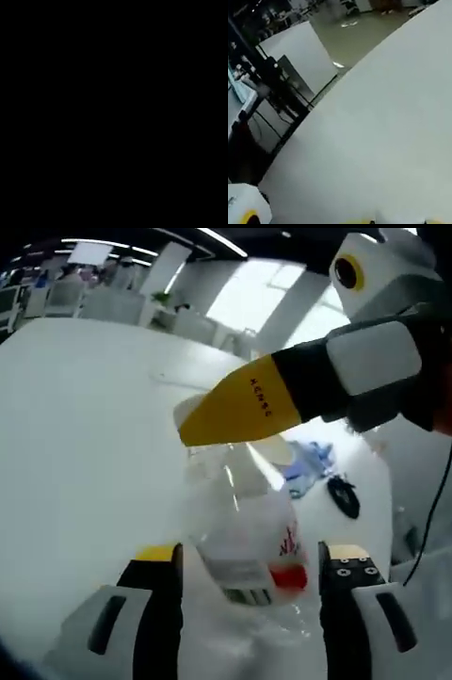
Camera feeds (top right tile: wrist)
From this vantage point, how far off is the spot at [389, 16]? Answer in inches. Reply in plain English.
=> Its depth is about 114.6 inches.
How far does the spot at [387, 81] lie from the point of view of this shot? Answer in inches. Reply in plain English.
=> The depth is 15.2 inches.
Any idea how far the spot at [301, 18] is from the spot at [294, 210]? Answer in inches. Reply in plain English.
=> I'd say 227.2 inches.
